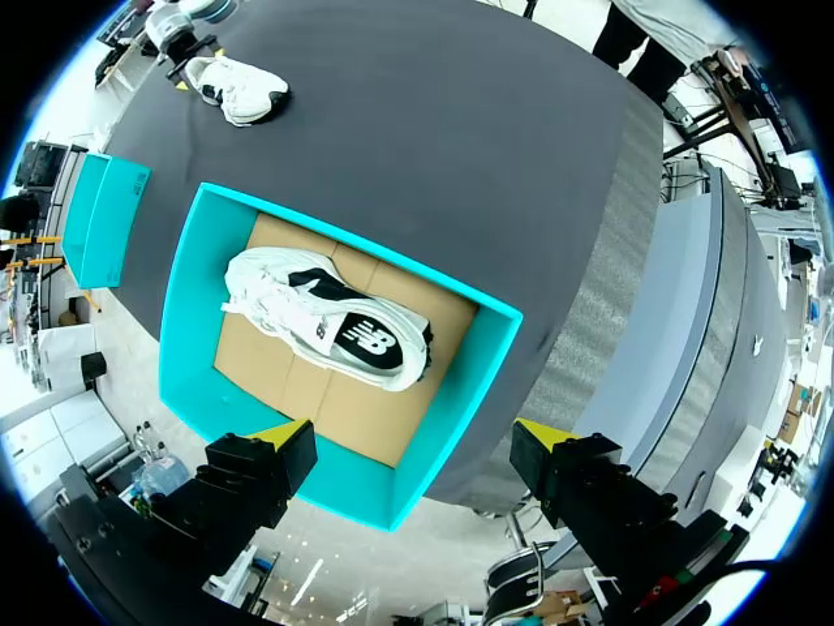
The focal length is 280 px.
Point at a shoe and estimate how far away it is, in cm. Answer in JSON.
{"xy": [291, 292], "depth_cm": 26.7}
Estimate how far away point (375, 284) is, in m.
0.358
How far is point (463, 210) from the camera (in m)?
0.348
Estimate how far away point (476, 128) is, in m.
0.331
